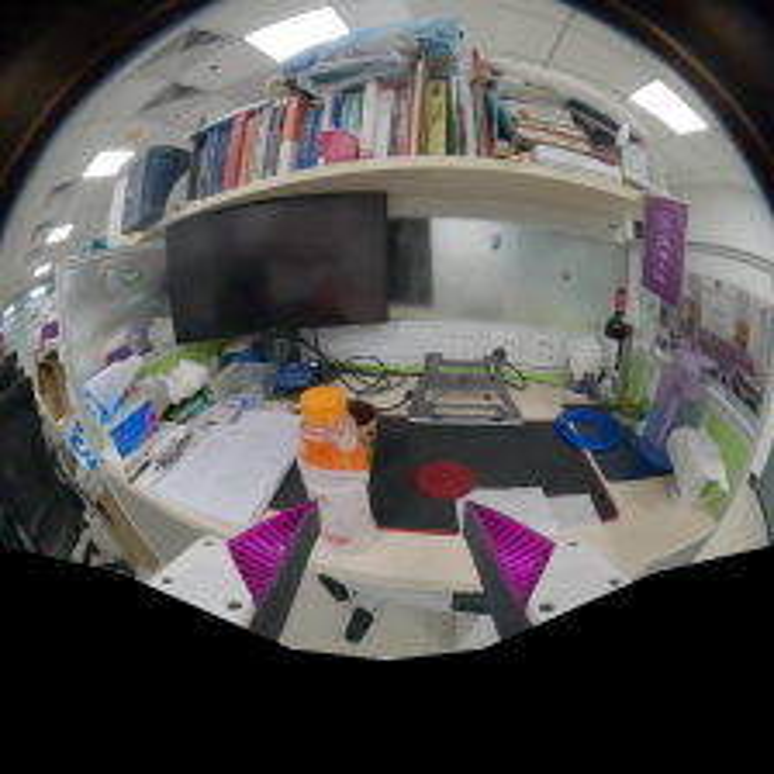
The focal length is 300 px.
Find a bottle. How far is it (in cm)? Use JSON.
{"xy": [333, 457], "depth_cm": 25.2}
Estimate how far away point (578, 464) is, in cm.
42.2
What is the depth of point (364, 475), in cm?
27.8
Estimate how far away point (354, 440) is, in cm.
26.4
